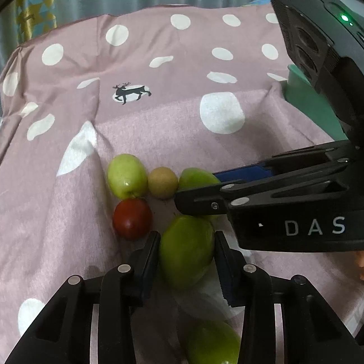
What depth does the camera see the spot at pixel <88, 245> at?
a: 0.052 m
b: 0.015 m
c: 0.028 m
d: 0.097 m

d

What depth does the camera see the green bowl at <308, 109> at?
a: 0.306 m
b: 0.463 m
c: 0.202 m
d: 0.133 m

c

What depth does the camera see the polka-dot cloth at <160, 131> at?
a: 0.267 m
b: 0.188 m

b

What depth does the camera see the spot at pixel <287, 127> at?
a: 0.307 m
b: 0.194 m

b

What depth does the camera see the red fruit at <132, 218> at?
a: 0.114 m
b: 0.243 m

a

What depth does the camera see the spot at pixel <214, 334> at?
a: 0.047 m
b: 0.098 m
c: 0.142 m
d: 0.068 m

d

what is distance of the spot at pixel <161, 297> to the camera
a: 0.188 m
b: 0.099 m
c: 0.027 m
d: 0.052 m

b

